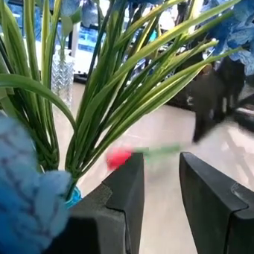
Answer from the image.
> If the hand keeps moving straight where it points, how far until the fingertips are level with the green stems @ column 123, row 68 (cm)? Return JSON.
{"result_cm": 3.1}
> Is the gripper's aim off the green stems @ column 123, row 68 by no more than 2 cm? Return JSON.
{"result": false}
